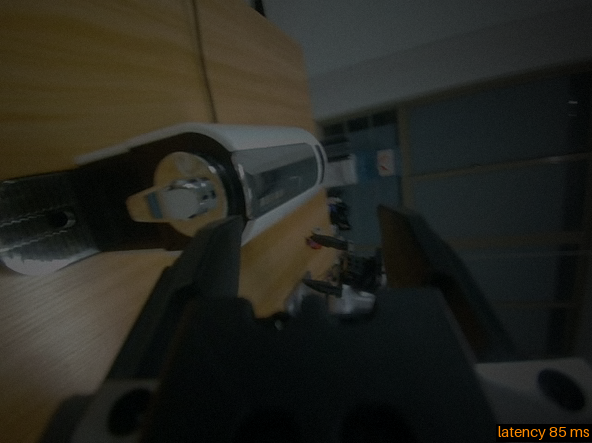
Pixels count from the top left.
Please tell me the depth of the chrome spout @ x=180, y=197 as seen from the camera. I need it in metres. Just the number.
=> 0.18
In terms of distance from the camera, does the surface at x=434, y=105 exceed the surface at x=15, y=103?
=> yes
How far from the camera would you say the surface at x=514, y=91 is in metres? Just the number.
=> 2.03
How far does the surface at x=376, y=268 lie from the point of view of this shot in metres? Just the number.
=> 0.48
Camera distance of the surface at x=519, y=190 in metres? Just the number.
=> 2.24
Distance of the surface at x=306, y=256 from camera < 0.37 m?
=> no
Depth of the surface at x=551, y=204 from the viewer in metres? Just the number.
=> 2.19
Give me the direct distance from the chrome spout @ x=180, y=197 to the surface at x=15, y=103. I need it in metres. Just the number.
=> 0.20
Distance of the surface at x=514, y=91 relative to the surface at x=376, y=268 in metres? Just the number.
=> 2.43
